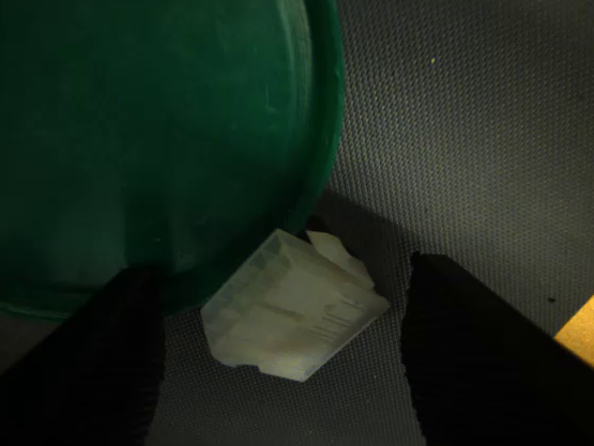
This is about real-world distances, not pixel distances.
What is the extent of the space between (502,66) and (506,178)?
0.022 metres

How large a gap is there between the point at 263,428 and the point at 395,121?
2.98 inches

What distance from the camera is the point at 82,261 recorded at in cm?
11.8

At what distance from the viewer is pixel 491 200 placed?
0.421ft

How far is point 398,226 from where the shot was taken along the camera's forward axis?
12.9 centimetres

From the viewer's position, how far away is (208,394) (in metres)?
0.144

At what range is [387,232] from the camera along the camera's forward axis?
130 millimetres

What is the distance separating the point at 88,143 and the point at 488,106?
72 millimetres

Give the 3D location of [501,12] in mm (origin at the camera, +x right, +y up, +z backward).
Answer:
(35, 36, -114)

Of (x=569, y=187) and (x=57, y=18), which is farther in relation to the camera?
(x=569, y=187)

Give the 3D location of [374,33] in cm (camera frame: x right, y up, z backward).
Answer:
(1.3, 3.3, -11.3)

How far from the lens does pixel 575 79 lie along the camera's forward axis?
0.392 feet

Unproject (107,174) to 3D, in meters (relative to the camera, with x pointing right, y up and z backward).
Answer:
(-0.033, 0.008, -0.112)

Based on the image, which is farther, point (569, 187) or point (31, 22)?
point (569, 187)

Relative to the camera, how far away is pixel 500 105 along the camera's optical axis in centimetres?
12.0

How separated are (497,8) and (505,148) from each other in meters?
0.026

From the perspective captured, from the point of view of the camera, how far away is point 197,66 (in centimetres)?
10.6

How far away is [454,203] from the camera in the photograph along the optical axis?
0.128 m

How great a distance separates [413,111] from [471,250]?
3.2 centimetres

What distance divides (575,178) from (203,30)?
7.6 cm
